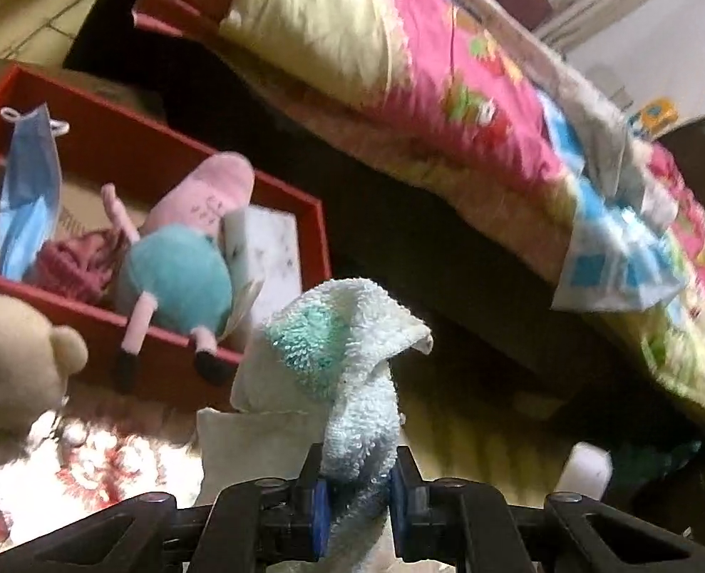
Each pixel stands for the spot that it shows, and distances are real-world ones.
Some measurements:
Could you work out the distance between pixel [364, 425] and pixel [224, 81]? A rough figure will do.
~20 inches
Give the depth of pixel [3, 232] relative to the camera. A rough figure will do.
~12 inches
camera to pixel [518, 196] distance pls
A rough figure will do.
~27 inches
When you look at this picture and think about how far things are from the camera, which would you say is nearer, pixel [592, 468] or pixel [224, 81]?
Pixel [592, 468]
What's the extra depth of pixel [587, 275] beyond pixel [424, 121]? A rough figure will do.
~7 inches
